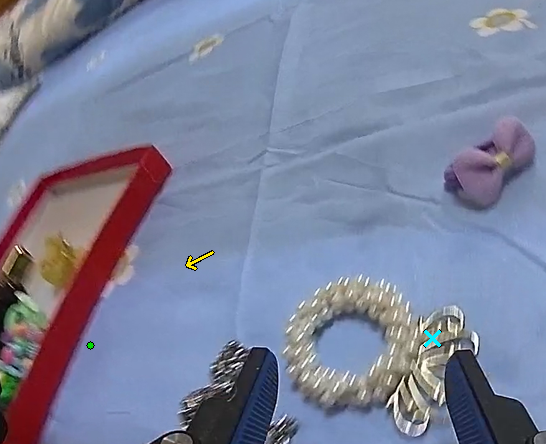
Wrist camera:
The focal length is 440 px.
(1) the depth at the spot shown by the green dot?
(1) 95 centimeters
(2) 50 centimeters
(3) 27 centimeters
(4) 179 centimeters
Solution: 3
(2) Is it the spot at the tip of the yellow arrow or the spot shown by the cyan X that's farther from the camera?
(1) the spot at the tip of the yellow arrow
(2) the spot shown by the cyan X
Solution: 1
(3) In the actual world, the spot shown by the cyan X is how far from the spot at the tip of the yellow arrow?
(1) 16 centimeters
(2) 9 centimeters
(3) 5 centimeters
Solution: 1
